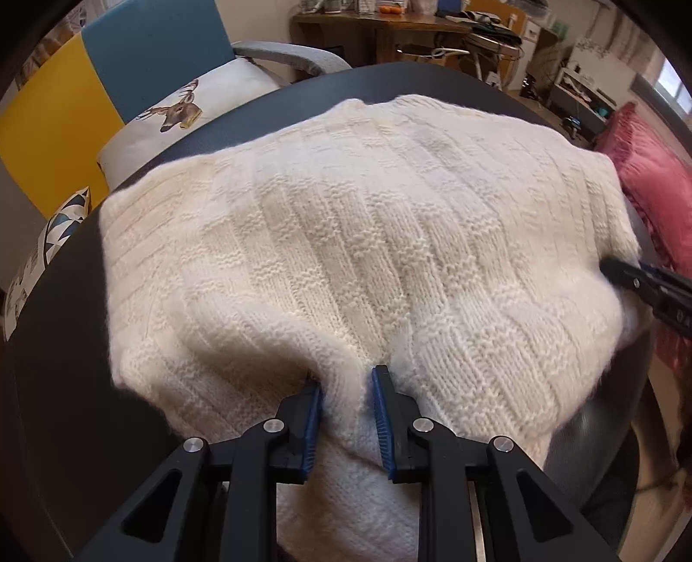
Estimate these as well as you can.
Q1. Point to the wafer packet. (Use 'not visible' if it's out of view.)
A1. not visible

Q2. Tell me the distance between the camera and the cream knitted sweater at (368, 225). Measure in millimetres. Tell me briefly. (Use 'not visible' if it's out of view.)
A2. Roughly 124 millimeters.

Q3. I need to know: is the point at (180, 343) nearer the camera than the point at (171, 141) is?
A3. yes

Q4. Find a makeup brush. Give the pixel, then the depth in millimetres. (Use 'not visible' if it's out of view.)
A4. not visible

